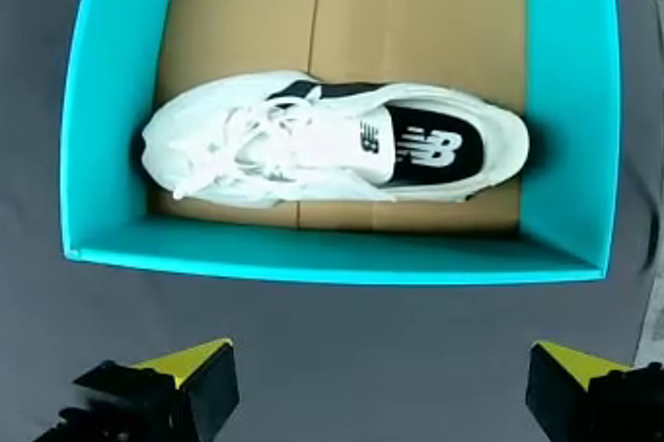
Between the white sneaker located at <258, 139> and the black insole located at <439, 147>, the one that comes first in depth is the white sneaker.
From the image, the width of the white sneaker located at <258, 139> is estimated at 8 centimeters.
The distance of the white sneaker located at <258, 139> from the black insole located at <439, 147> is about 14 centimeters.
